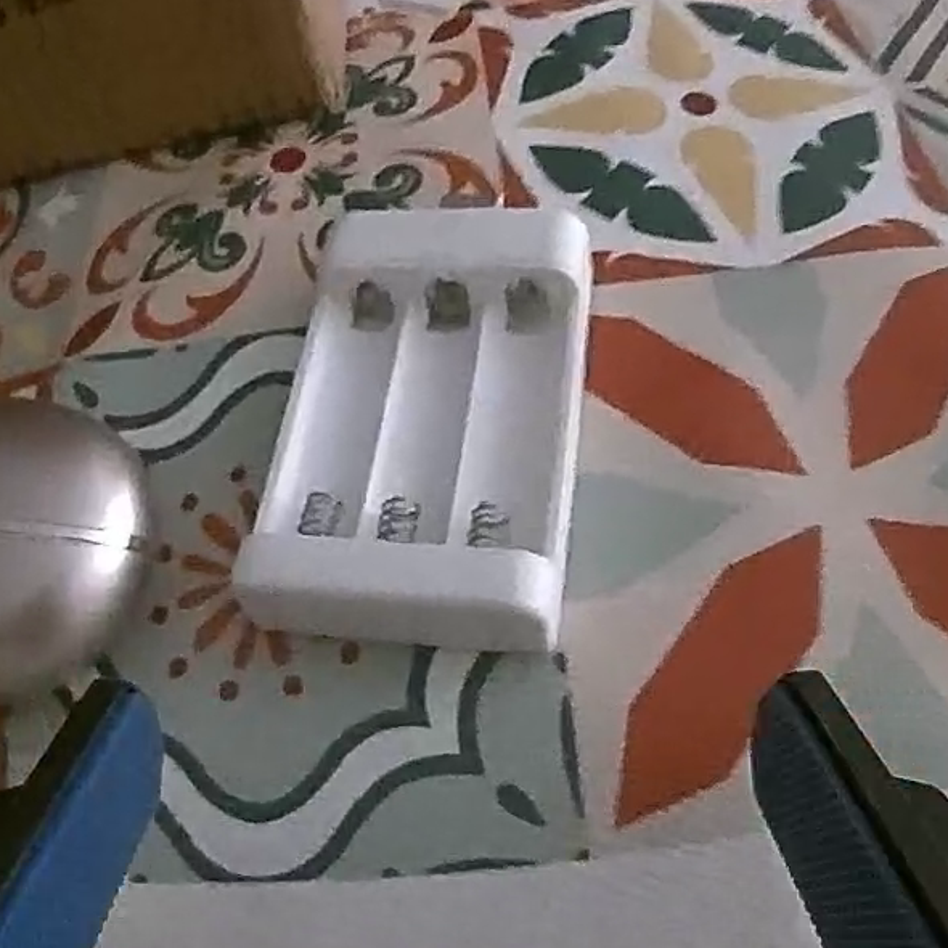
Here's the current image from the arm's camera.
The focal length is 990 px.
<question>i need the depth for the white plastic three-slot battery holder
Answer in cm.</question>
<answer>14.7 cm</answer>
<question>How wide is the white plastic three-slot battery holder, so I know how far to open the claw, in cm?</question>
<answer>4.7 cm</answer>
